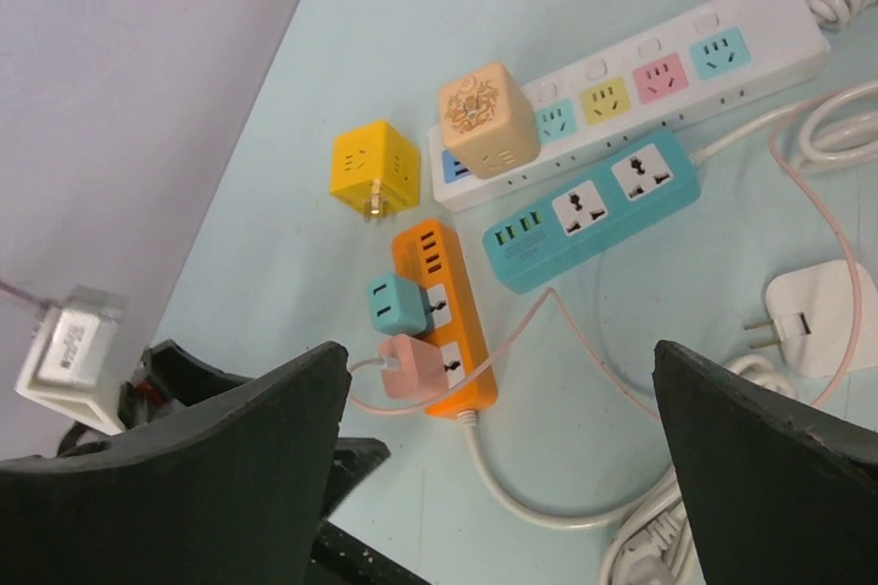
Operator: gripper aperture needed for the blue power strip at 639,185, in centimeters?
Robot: 5.6 cm
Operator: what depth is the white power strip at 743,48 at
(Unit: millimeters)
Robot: 358 mm
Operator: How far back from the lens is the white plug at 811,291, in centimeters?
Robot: 31.0 cm
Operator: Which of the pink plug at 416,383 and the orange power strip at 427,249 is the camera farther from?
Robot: the orange power strip
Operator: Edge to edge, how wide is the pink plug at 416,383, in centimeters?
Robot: 4.5 cm
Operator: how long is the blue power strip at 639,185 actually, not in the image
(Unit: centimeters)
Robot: 15.7 cm
